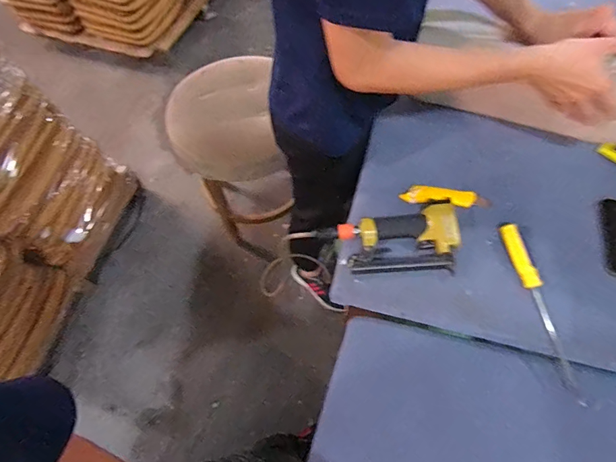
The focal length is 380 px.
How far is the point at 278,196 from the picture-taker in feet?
5.888

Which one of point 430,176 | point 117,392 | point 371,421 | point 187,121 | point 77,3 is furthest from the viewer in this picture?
point 77,3

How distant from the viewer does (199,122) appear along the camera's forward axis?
1226mm

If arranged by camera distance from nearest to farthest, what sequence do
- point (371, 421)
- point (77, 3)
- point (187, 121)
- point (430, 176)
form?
point (371, 421), point (430, 176), point (187, 121), point (77, 3)

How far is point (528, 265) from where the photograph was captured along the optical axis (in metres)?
0.651

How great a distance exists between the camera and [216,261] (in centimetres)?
166.0

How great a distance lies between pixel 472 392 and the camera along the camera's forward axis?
0.611 metres

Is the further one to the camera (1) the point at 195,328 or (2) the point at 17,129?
(1) the point at 195,328

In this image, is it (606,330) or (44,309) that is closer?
(606,330)

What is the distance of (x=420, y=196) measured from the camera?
2.398 feet

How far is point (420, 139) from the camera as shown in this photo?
82.2 centimetres

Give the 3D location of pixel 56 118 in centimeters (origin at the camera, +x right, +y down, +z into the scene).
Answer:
(-90.5, -40.6, 137.6)

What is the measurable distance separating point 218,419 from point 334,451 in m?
0.913

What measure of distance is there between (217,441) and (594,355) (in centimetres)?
117.7

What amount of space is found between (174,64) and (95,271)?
1510 mm

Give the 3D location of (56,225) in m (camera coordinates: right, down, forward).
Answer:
(-0.927, -0.021, 1.410)

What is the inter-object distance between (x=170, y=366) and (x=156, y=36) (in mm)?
1919

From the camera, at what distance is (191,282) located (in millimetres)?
1649

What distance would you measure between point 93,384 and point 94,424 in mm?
156

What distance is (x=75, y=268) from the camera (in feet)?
5.089

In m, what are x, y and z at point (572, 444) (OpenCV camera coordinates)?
(0.396, 0.319, 0.573)

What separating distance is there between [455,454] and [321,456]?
20.6 cm

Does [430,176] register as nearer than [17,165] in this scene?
Yes
